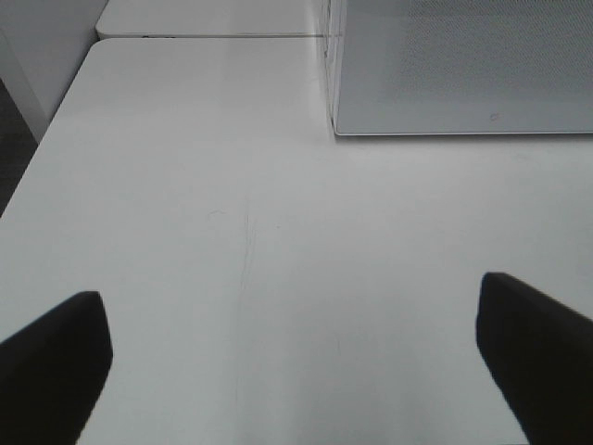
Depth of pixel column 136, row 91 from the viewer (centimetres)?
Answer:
Roughly 61.4 centimeters
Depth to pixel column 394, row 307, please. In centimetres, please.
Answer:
Roughly 40.2 centimeters
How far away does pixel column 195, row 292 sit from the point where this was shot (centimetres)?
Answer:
Roughly 41.2 centimeters
